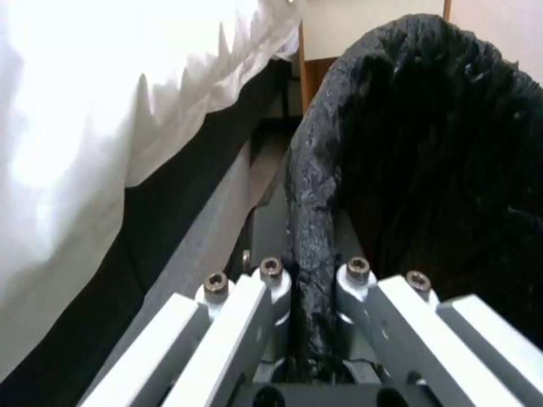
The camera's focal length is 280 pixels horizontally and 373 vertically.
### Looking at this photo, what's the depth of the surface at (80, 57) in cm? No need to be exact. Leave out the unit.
16

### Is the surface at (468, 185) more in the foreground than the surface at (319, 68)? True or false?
true

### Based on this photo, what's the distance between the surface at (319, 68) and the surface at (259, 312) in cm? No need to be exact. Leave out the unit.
88

